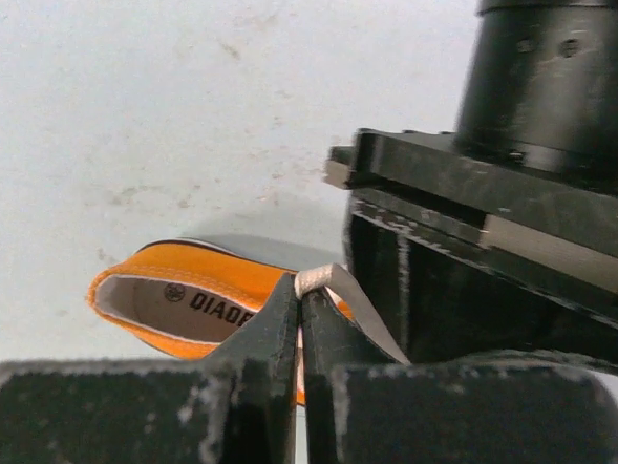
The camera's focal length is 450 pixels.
distance from camera to the point at 124,28?
Answer: 28 cm
Tell me how far into the scene the point at 389,98 sits, measured from the camera.
Answer: 28 cm
Which is the more faraway one, the point at 254,96 or the point at 513,20?
Answer: the point at 254,96
Distance of the point at 198,103 from camera < 20 cm? Answer yes or no.
Answer: no
If I'm looking through this camera, how far away is the point at 110,135?
Answer: 28 cm
